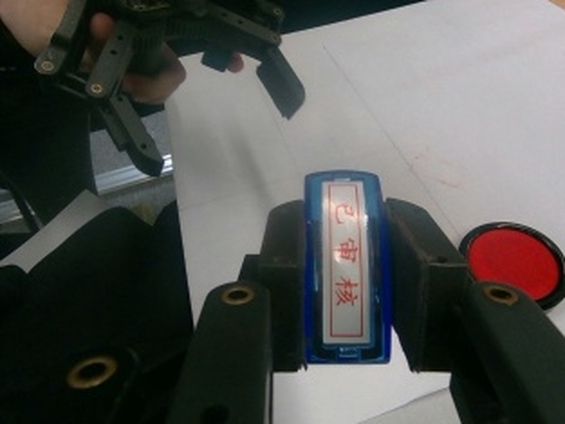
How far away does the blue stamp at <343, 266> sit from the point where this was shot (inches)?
3.6 inches

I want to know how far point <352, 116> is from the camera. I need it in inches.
15.1 inches

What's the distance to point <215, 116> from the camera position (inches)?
16.3 inches

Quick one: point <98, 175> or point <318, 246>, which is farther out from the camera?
Point <98, 175>

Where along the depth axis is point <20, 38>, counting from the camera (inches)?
10.1 inches

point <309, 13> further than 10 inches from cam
Yes

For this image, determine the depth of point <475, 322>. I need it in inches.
2.5 inches

